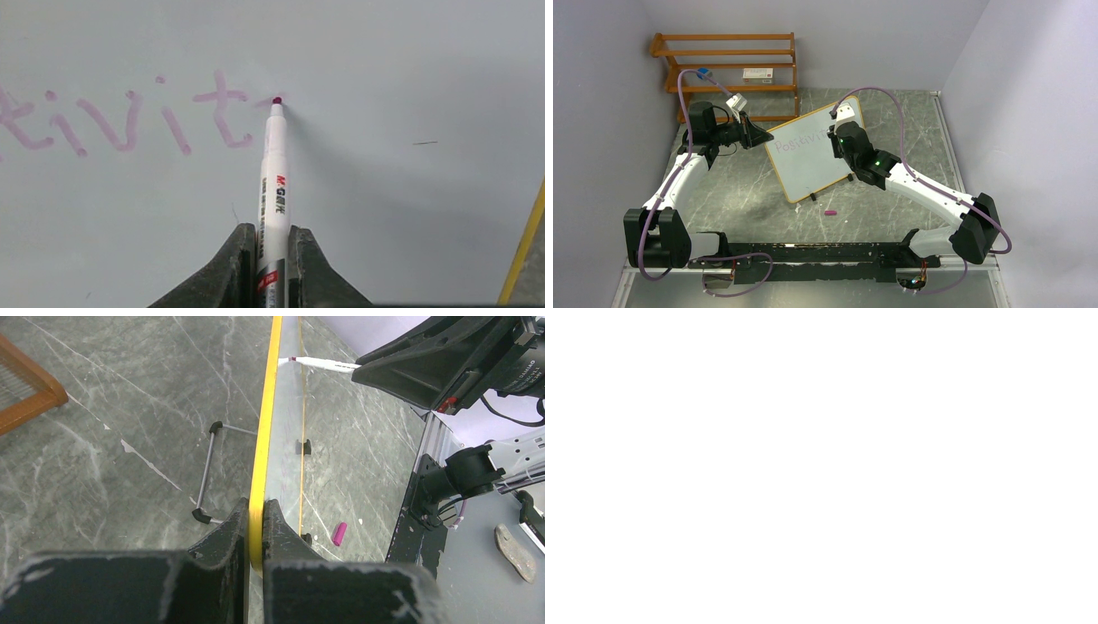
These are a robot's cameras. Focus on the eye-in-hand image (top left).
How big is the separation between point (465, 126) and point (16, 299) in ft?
0.749

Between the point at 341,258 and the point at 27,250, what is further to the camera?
the point at 341,258

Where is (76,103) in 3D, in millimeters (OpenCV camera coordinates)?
(-71, -18, 181)

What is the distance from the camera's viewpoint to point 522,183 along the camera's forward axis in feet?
0.722

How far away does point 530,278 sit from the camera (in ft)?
1.147

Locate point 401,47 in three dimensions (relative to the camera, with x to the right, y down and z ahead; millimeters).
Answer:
(47, -38, 175)

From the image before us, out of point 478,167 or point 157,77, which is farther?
point 478,167

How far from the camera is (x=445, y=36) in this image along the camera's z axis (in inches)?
6.83

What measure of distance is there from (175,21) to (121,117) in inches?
1.77

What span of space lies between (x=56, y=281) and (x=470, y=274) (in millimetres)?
217

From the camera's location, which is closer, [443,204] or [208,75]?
[208,75]

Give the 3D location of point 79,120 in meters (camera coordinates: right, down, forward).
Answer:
(-0.072, -0.013, 0.185)

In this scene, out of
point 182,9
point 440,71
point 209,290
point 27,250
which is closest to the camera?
point 209,290

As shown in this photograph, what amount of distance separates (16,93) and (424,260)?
203mm

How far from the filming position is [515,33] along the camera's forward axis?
0.570 ft

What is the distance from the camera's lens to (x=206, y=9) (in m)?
0.163

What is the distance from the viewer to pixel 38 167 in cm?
19.7

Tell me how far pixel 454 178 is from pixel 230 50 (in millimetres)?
117

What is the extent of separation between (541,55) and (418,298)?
15.3 centimetres

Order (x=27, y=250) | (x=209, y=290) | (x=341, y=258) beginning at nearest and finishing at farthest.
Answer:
(x=209, y=290) → (x=27, y=250) → (x=341, y=258)

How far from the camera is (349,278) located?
0.841ft

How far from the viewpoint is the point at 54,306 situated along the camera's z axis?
24.8 centimetres

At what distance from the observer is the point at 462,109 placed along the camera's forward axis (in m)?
0.193
